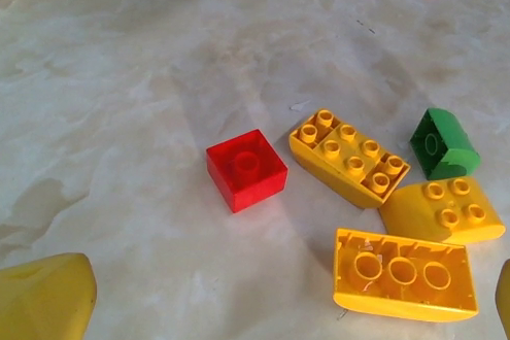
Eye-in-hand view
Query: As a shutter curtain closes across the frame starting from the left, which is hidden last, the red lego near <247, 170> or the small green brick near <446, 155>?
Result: the small green brick
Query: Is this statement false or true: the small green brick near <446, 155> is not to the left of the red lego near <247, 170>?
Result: true
